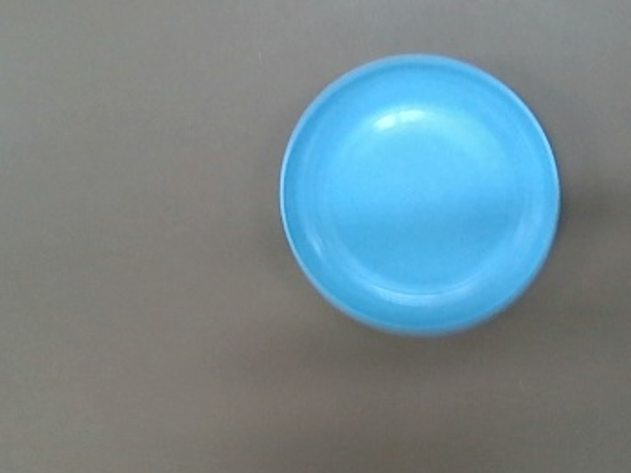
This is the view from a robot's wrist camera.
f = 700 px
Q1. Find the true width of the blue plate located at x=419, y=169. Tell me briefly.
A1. The blue plate located at x=419, y=169 has a width of 19.9 centimetres.

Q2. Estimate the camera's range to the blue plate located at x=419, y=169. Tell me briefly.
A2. In this image, the depth of the blue plate located at x=419, y=169 is roughly 51.5 centimetres.

